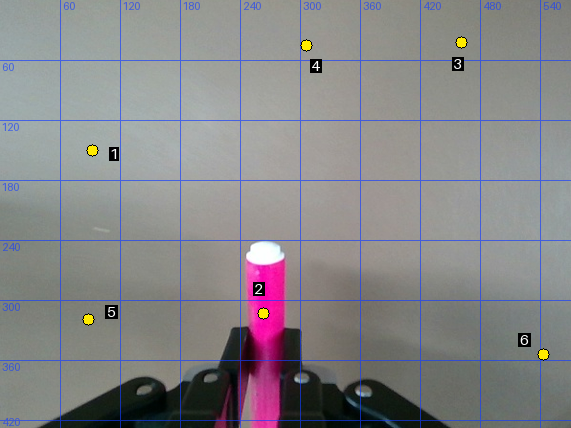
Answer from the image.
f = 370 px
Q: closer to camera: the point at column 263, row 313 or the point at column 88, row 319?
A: point at column 263, row 313
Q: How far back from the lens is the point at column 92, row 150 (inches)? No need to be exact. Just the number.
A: 10
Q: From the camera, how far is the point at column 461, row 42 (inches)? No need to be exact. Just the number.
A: 9
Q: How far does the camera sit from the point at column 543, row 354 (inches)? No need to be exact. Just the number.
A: 9
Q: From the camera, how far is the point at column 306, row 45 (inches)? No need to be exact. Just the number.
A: 9
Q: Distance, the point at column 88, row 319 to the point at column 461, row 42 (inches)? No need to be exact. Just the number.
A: 12
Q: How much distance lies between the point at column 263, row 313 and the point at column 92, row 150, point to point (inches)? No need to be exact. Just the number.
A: 7
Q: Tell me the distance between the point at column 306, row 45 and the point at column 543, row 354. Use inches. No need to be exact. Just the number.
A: 10
